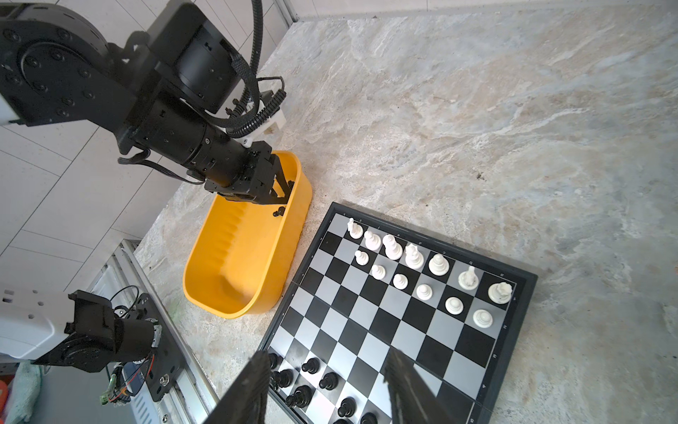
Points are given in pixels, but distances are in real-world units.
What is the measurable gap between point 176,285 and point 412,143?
19.80 inches

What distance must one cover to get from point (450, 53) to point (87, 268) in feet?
2.962

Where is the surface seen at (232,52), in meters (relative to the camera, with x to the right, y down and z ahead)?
(-0.086, -0.151, 0.219)

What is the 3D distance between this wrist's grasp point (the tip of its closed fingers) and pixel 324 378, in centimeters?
20.6

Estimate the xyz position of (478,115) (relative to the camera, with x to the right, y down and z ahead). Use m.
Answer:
(0.216, -0.149, 0.337)

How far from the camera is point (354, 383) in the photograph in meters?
0.263

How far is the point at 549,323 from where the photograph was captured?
0.230 metres

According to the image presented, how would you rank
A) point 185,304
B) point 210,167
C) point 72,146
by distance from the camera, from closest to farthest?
point 210,167 → point 185,304 → point 72,146

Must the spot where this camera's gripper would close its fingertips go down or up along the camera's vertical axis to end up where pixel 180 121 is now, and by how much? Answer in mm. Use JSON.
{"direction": "up", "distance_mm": 147}

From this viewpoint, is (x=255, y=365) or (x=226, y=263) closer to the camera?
(x=255, y=365)

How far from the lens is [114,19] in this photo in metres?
0.474

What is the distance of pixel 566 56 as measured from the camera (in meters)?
0.315

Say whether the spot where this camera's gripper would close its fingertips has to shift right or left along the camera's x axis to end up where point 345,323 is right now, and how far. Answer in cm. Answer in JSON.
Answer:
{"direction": "right", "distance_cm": 2.5}

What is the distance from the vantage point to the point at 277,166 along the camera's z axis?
0.324 meters

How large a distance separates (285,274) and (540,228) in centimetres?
32.0

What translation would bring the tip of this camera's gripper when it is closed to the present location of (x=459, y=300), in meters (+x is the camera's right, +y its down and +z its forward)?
(0.138, 0.019, 0.150)

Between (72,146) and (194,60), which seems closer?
(194,60)

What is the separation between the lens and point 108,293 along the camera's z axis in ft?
1.836

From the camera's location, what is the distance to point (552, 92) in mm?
306

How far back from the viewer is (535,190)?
0.274 meters

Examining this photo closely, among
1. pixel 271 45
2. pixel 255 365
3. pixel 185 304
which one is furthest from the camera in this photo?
pixel 271 45

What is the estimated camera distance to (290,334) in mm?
315

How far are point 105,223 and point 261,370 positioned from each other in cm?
72.4

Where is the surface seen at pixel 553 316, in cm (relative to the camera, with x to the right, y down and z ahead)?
(22.1, 8.0, 23.0)

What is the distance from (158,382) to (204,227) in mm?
251

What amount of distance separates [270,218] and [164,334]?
0.884 feet

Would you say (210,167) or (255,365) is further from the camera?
(210,167)
